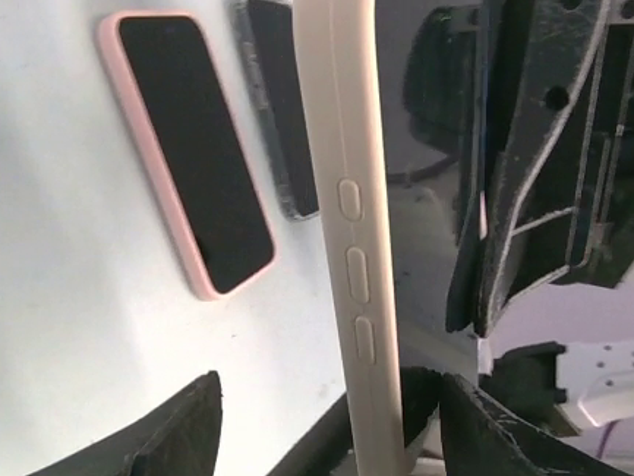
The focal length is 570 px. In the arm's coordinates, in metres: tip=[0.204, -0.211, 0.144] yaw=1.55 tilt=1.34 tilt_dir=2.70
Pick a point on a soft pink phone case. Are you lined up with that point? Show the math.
Soft pink phone case: at (110, 43)
Spot straight below the gripper: (13, 404)
Offset right in the picture ~ 0.021 m
Offset up in the picture ~ 0.167 m
Picture right, in the arm's axes = (cos(yaw), sin(yaw)) = (cos(1.55), sin(1.55)) = (0.021, 1.000)
Picture up, in the arm's axes = (-sin(yaw), cos(yaw)) = (-1.000, 0.021)
Move = offset right * picture right + offset up * picture up = 0.021 * (0.021, 1.000) + 0.167 * (-1.000, 0.021) = (-0.167, 0.025) m
Goal = tip + move = (0.204, -0.211) + (-0.167, 0.025) = (0.037, -0.186) m
Distance to move = sqrt((-0.167)**2 + 0.025**2) = 0.169 m
Lined up (within 0.02 m)? 0.169 >= 0.02, so no
